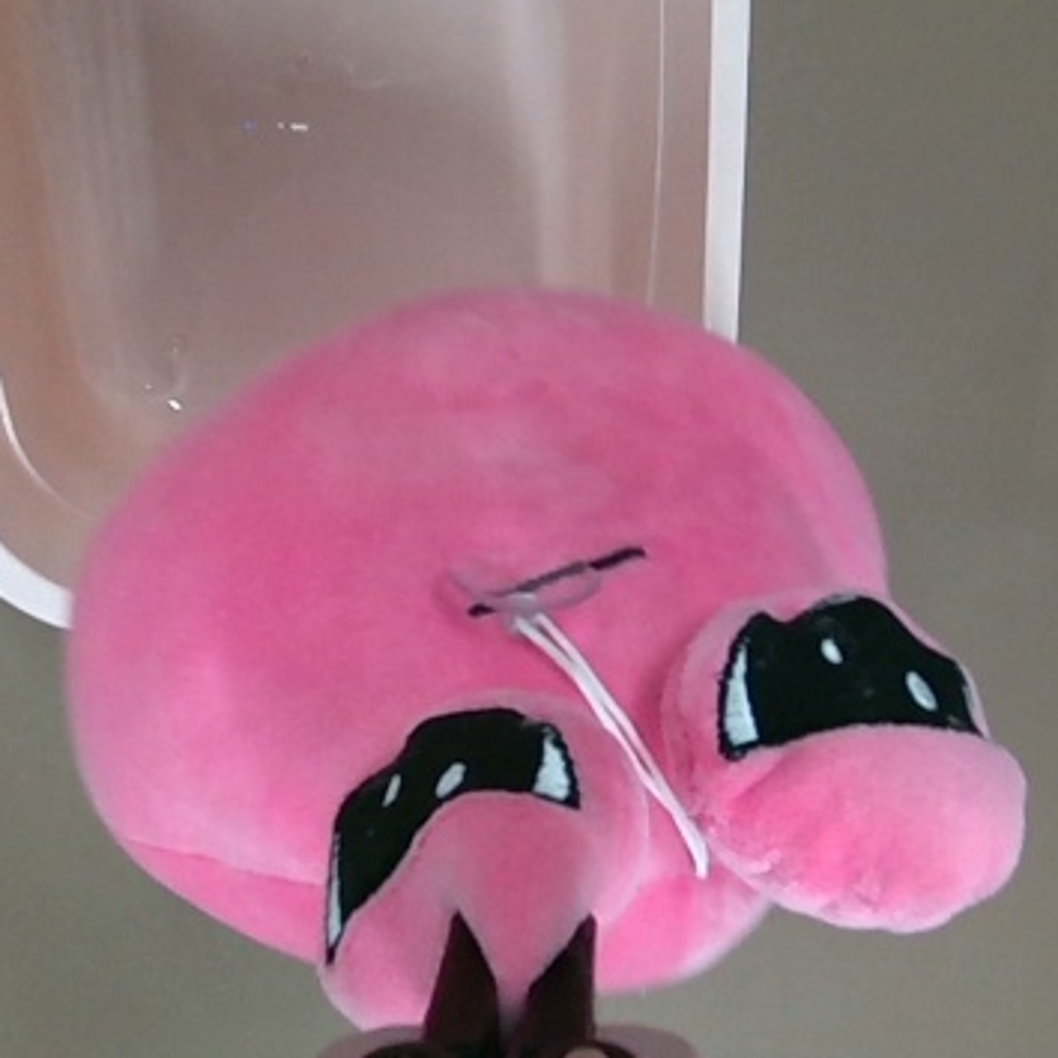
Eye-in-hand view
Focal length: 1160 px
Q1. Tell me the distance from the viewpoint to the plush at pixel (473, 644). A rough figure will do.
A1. About 192 mm from the camera.

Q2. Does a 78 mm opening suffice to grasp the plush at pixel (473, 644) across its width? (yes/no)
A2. no

